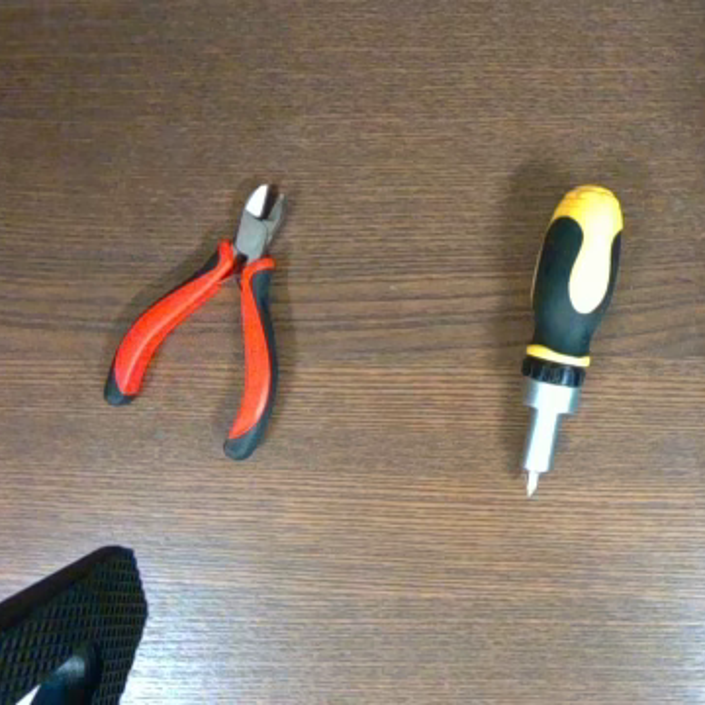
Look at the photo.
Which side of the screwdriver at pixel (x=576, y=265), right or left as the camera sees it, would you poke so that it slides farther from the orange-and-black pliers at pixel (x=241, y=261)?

left

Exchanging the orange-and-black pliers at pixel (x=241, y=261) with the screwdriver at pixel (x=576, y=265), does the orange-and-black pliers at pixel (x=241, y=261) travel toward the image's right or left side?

right

